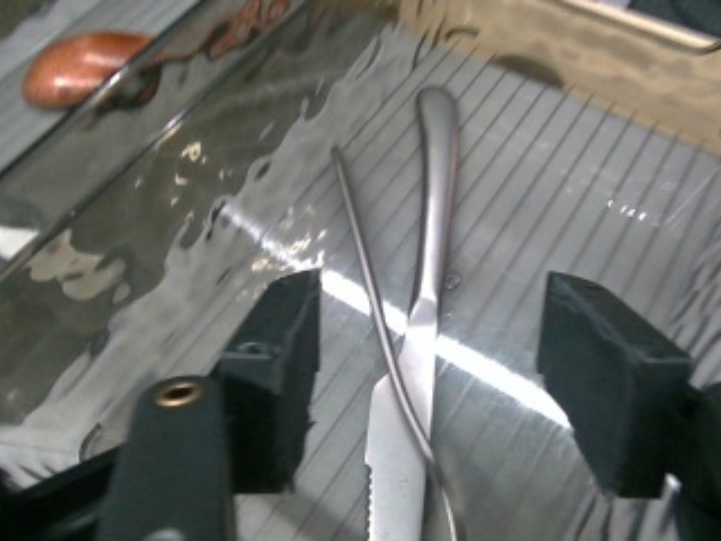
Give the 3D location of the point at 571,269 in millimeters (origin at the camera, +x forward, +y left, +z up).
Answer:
(185, -81, 0)

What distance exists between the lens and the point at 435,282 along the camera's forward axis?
0.18 m

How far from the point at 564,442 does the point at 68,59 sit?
271 millimetres

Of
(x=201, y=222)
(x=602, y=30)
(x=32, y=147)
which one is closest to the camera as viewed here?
(x=32, y=147)

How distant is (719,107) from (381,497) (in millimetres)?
203

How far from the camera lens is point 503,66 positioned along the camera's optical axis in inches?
9.25

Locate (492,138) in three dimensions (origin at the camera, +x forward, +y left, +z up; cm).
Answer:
(21.5, -5.9, 5.9)

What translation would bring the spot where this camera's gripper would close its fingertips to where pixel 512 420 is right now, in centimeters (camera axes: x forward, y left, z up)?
(5.2, -3.8, -4.4)

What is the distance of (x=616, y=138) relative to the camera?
0.21 meters

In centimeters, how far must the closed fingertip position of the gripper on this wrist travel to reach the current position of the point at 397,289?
7.6

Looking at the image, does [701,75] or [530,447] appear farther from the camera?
[701,75]

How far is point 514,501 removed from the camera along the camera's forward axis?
153mm

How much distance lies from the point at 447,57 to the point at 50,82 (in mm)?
191

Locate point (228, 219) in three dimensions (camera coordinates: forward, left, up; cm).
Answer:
(19.0, 5.0, 1.9)

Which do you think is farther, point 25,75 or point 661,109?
point 25,75

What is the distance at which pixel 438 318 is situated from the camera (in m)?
0.18

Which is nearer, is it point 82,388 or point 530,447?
point 530,447

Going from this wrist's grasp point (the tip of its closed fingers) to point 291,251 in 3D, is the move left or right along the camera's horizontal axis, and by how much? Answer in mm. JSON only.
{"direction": "left", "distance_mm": 41}

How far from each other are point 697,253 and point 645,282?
25 mm

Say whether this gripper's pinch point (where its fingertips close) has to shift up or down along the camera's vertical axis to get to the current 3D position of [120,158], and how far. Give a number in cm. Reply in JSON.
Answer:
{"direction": "up", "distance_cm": 4.0}

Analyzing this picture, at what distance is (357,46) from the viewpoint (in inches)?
8.66

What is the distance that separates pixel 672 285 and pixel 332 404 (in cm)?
13.4

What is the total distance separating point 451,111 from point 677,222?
10.5 centimetres

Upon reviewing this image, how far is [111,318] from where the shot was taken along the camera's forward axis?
0.17 m

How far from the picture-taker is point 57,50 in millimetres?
242

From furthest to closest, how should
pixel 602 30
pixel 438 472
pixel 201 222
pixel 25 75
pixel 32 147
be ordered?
1. pixel 25 75
2. pixel 602 30
3. pixel 201 222
4. pixel 438 472
5. pixel 32 147

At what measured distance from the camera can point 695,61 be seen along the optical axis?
0.19 metres
